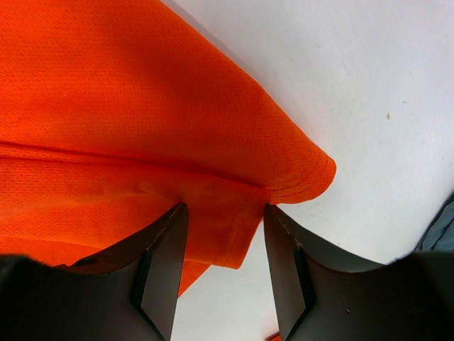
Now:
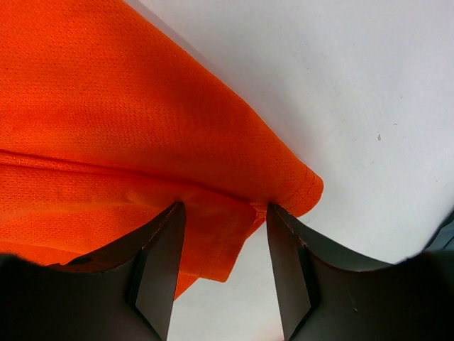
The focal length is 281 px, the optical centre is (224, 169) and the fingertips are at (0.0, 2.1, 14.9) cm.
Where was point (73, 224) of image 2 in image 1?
[85, 217]
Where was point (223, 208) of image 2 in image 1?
[236, 195]
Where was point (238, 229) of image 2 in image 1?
[251, 215]
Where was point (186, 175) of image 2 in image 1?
[200, 160]
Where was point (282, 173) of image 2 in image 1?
[294, 156]
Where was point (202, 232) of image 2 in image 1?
[217, 219]
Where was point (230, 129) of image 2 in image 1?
[241, 112]
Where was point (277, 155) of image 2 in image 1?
[288, 138]
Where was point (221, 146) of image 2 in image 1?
[232, 130]
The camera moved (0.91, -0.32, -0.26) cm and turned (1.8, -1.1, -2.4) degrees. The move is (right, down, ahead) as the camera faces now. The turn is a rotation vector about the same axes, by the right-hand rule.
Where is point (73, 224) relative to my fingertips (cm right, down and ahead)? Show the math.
In image 1: (85, 217)
Lens distortion: small
Without the rotation = (85, 217) rotated by (-1.8, 1.1, 2.4) degrees = (89, 220)
Shift in x = 89 - 73 = 16 px
Pixels from centre = 89 - 224 = -135 px
Depth = (focal length * move right - pixels from centre * move ahead) / shift = (281 * 0.91 - (-135) * (-0.26)) / 16 = (255.71 - 35.1) / 16 = 220.61 / 16 = 13.8 cm
Right of the camera = (x - centre x) * depth / focal length = (73 - 224) * 13.8 / 281 = -7.4 cm
Down from the camera = (y - centre y) * depth / focal length = (224 - 169) * 13.8 / 281 = 2.7 cm
Offset = (right, down, depth) - fingertips = (-7.4, 2.7, 13.8) - (0.0, 2.1, 14.9) = (-7.4, 0.6, -1.1) cm
Is that point where the fingertips would close? no
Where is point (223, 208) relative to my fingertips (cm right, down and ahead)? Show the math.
In image 1: (236, 195)
Lens distortion: small
Without the rotation = (236, 195) rotated by (-1.8, 1.1, 2.4) degrees = (240, 205)
Shift in x = 240 - 223 = 17 px
Pixels from centre = 240 - 224 = 16 px
Depth = (focal length * move right - pixels from centre * move ahead) / shift = (281 * 0.91 - 16 * (-0.26)) / 17 = (255.71 - (-4.16)) / 17 = 259.87 / 17 = 15.3 cm
Right of the camera = (x - centre x) * depth / focal length = (223 - 224) * 15.3 / 281 = -0.1 cm
Down from the camera = (y - centre y) * depth / focal length = (208 - 169) * 15.3 / 281 = 2.1 cm
Offset = (right, down, depth) - fingertips = (-0.1, 2.1, 15.3) - (0.0, 2.1, 14.9) = (-0.1, 0.0, 0.4) cm
Is that point where the fingertips would close? yes
